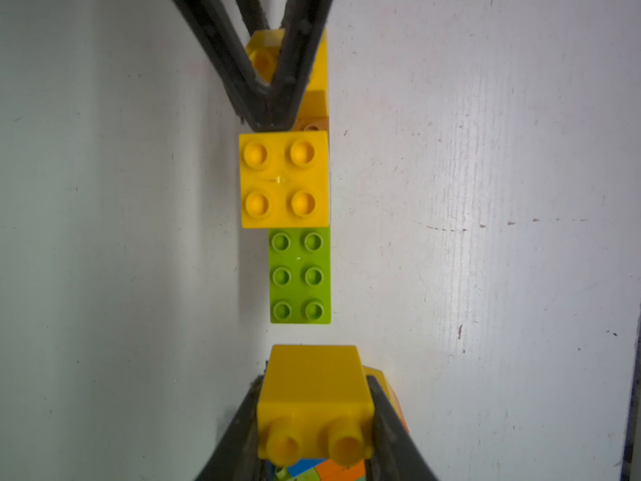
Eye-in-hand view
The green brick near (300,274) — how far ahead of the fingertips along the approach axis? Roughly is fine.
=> Around 30 mm to go.
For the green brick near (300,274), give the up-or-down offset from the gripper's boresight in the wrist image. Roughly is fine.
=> A correction of 25 mm up.
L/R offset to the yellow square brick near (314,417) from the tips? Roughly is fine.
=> 1 mm to the left or so.
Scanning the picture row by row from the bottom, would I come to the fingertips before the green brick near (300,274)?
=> Yes.
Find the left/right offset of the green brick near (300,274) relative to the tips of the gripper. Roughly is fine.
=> From here, 7 mm to the left.
